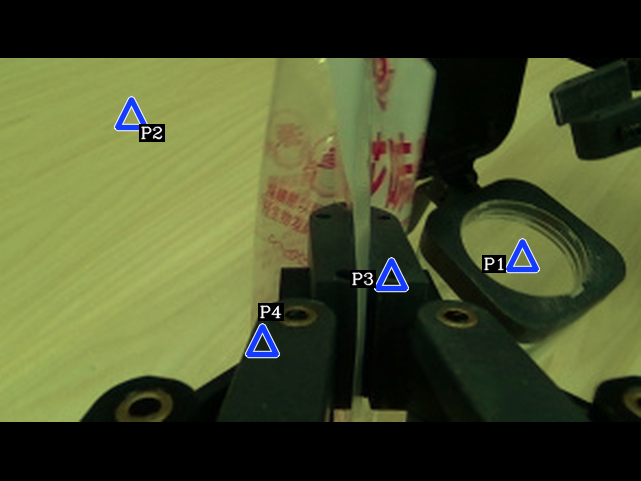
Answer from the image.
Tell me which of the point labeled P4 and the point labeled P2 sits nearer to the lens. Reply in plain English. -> Of the point labeled P4 and the point labeled P2, the camera is closer to the point labeled P4.
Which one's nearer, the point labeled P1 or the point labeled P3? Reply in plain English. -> Comparing the point labeled P1 with the point labeled P3, the nearer to the camera is the point labeled P3.
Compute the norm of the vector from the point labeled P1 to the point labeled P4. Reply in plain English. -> Taking depth into account, the point labeled P1 and the point labeled P4 are 20.7 centimeters apart.
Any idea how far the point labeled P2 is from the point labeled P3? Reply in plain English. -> Taking depth into account, the point labeled P2 and the point labeled P3 are 36.9 centimeters apart.
